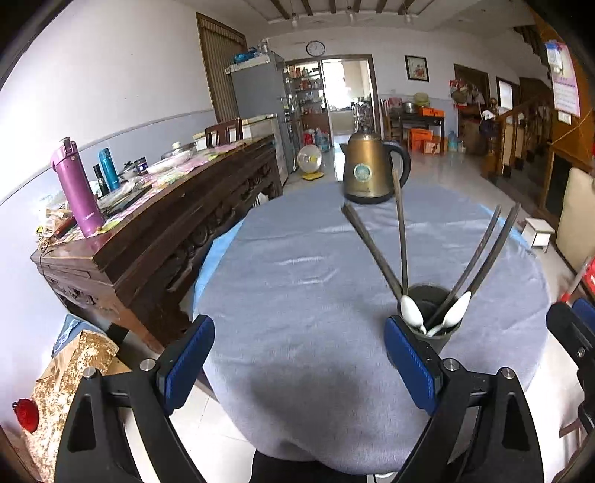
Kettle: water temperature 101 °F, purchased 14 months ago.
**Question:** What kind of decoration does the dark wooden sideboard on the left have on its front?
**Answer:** Ornate carving

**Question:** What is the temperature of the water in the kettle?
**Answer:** 101 °F

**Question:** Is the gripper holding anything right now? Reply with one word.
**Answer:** No

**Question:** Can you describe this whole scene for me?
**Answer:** A robot with black and blue grippers faces a table with a grey cover in a long, white-walled home interior. A kettle and a dark container of utensils stand on the table, and a carved wooden sideboard with bottles on it is on the left. Further back are a fridge, an open doorway, a wall clock and a wooden staircase.

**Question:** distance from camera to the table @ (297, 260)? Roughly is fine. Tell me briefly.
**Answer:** Estimated at 0.5 m.

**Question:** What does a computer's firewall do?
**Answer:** Filters network traffic to block threats

